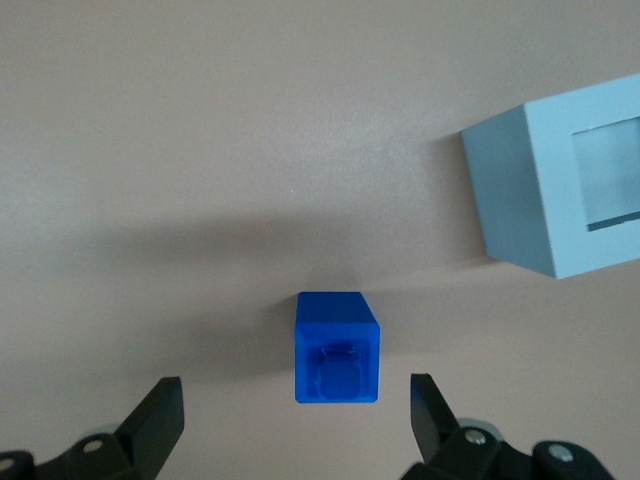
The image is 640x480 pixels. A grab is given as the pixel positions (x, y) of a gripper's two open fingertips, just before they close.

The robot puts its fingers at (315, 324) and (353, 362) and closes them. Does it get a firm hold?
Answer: No

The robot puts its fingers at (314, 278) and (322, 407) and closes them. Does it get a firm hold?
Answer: Yes

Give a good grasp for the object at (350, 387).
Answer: [[279, 345], [390, 343]]

